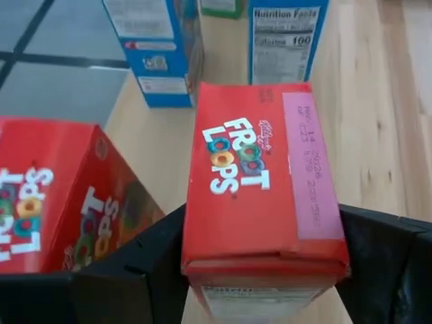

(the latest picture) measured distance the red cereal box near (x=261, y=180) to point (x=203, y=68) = 22 cm
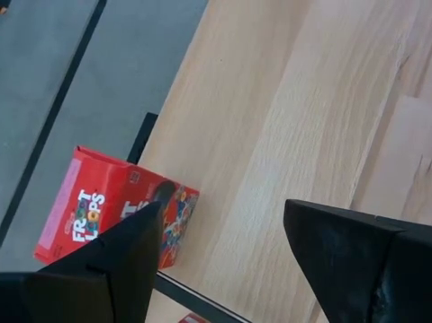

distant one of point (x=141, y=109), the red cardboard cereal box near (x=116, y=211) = Point (x=141, y=109)
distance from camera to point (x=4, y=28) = 200 cm
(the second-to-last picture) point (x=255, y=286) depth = 8 cm
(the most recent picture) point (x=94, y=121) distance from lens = 158 cm
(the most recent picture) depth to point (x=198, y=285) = 25 cm
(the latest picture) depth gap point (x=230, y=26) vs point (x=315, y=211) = 22 cm
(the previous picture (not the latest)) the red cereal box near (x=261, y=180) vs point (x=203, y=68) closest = The red cereal box near (x=261, y=180)
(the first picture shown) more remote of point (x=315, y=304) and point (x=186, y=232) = Point (x=315, y=304)
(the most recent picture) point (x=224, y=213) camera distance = 26 cm
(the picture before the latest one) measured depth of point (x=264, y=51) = 18 cm
